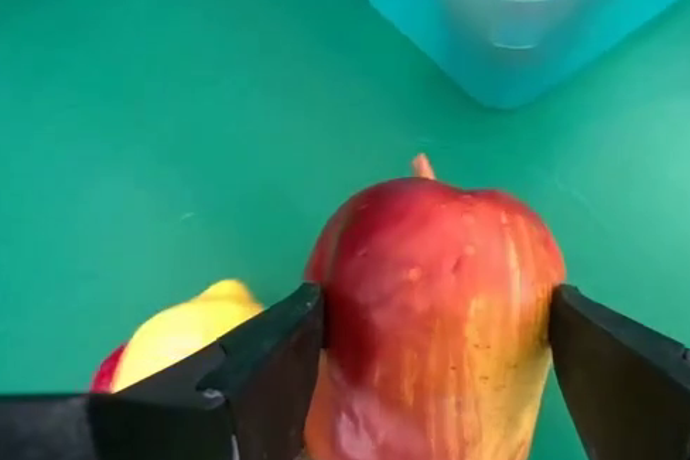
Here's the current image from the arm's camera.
Q: How far are the pincers' tips from the red-and-yellow apple near column 437, row 319 in centimetres? Format: JSON
A: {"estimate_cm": 1.1}
